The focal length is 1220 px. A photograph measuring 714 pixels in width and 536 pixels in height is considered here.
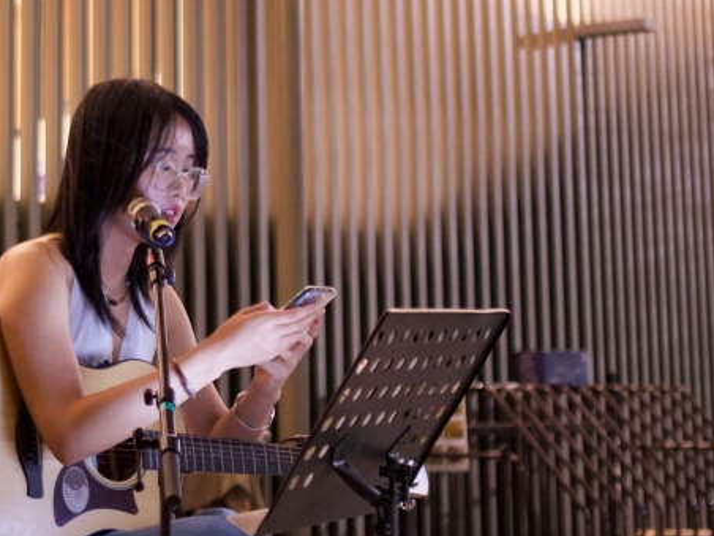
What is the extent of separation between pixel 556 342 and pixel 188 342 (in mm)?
3609

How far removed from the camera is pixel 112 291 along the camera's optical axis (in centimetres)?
253

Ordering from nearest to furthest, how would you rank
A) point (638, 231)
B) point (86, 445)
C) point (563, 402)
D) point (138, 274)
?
1. point (86, 445)
2. point (138, 274)
3. point (563, 402)
4. point (638, 231)

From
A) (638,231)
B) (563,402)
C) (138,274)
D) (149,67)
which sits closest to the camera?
(138,274)

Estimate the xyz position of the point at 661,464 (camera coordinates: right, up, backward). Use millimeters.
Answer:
(1359, -880, -5585)

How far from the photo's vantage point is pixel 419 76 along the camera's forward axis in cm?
557

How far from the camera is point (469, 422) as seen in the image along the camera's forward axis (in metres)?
5.32

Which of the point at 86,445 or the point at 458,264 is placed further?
the point at 458,264

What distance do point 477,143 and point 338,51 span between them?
3.16 feet

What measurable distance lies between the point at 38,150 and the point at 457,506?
2.52 meters

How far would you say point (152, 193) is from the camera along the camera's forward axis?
2.44 m

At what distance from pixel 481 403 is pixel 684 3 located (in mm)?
3234

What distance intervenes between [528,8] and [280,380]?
160 inches

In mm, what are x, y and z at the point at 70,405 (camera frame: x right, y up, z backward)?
(-510, -245, -2136)

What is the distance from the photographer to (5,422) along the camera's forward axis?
219 cm

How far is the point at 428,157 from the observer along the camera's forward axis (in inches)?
222

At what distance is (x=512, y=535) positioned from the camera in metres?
5.62

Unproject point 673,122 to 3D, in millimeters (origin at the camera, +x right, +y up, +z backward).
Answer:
(1804, 829, -7186)

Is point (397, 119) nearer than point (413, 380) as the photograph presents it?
No

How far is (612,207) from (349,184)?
2018 millimetres

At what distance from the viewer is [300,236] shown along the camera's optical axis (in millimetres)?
4848

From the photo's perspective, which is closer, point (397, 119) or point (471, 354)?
point (471, 354)

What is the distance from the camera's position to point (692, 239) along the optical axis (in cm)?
722
